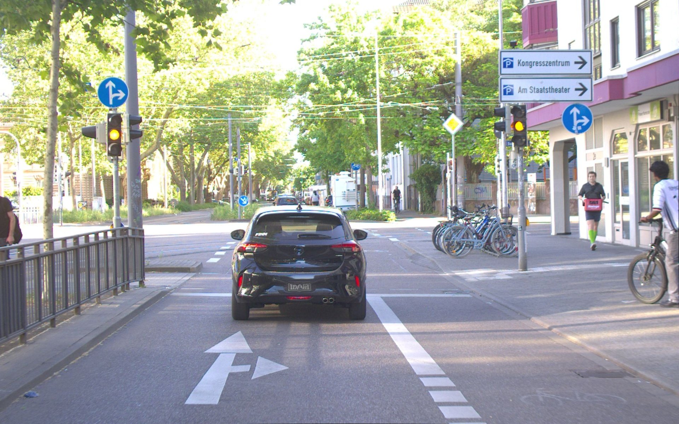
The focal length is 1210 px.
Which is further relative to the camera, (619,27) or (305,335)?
(619,27)

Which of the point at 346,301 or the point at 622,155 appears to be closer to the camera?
the point at 346,301

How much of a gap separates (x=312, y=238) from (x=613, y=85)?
1430 centimetres

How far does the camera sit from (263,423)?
8435 millimetres

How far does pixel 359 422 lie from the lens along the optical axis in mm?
8529

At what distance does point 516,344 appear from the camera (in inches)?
519

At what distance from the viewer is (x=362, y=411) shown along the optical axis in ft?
29.3

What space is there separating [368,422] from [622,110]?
73.4ft

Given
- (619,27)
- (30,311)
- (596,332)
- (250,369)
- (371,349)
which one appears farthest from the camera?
(619,27)

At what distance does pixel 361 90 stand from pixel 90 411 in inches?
2299

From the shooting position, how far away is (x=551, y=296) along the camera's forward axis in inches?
735

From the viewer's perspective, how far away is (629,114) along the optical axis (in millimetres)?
30288

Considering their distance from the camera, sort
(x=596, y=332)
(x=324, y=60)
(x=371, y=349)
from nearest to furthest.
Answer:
(x=371, y=349)
(x=596, y=332)
(x=324, y=60)

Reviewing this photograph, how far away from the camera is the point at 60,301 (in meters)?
13.2

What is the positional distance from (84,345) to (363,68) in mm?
55250

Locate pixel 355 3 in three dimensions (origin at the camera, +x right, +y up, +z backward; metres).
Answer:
(1.05, 11.47, -68.48)

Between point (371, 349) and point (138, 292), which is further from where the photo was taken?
point (138, 292)

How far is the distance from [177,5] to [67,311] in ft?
18.2

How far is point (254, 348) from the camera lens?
12.7 meters

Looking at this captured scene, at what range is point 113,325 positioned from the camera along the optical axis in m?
13.9

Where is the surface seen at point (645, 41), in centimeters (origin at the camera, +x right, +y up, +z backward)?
(729, 391, -2862)

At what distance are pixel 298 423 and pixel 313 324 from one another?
260 inches

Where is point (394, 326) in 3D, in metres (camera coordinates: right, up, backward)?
(0.70, -1.45, -14.87)
